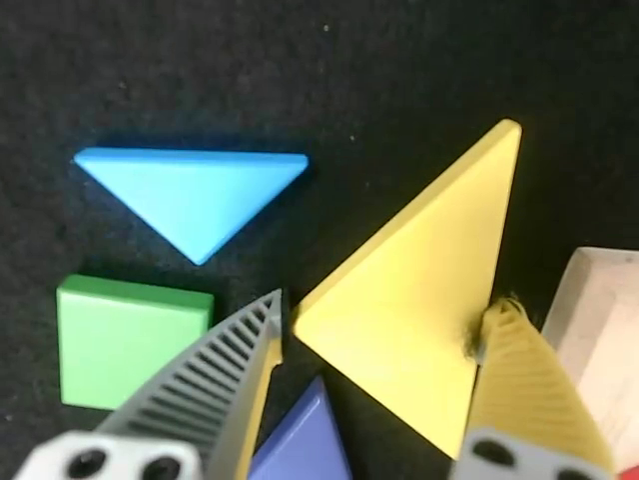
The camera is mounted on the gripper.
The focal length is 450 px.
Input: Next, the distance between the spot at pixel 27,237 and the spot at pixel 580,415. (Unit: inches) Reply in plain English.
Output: Around 4.6 inches.
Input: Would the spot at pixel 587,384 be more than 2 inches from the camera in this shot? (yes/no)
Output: yes
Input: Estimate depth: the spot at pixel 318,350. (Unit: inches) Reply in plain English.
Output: I'd say 4.3 inches.
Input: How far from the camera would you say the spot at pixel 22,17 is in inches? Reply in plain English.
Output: Estimated at 3.3 inches.
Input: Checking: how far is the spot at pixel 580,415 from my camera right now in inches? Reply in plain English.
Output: That's 3.2 inches.
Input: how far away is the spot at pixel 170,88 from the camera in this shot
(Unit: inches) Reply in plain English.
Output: Somewhere near 3.5 inches.
